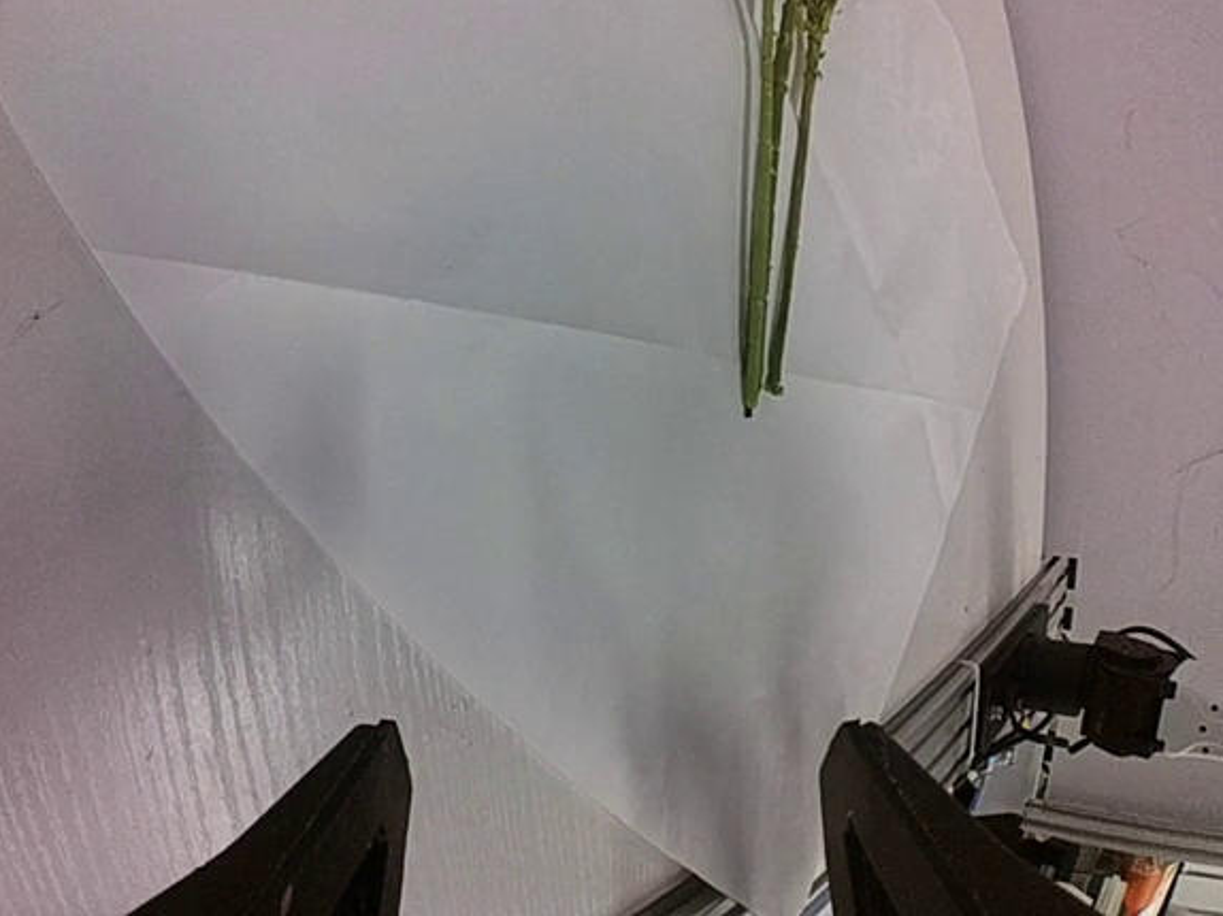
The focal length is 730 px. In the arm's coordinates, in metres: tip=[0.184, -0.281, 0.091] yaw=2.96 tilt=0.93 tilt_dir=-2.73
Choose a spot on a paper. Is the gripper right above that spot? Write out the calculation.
Paper: at (446, 116)
Spot straight below the gripper: (340, 621)
Offset right in the picture ≈ 0.027 m
Offset up in the picture ≈ 0.125 m
Picture right, in the arm's axes = (cos(yaw), sin(yaw)) = (cos(2.96), sin(2.96)) = (-0.984, 0.181)
Picture up, in the arm's axes = (-sin(yaw), cos(yaw)) = (-0.181, -0.984)
Move = offset right × picture right + offset up × picture up = 0.027 × (-0.984, 0.181) + 0.125 × (-0.181, -0.984) = (-0.049, -0.118) m
Target = tip + move = (0.184, -0.281) + (-0.049, -0.118) = (0.135, -0.399) m
Length of the move = √((-0.049)² + (-0.118)²) = 0.128 m
Lined up (within 0.02 m)? 0.128 ≥ 0.02, so no
